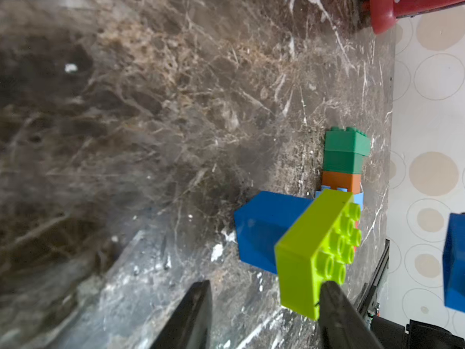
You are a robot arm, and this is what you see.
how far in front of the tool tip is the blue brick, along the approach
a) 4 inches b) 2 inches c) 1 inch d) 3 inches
b
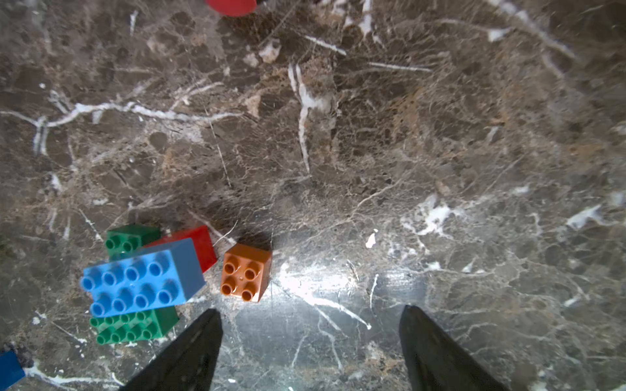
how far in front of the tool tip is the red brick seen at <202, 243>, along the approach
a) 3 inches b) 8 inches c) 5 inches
a
